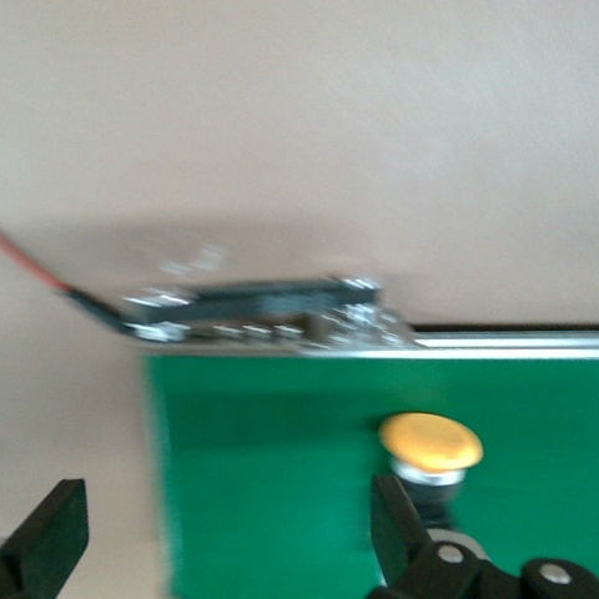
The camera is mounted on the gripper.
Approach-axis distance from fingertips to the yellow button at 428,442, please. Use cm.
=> 5.9 centimetres
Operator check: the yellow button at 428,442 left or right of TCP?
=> Right
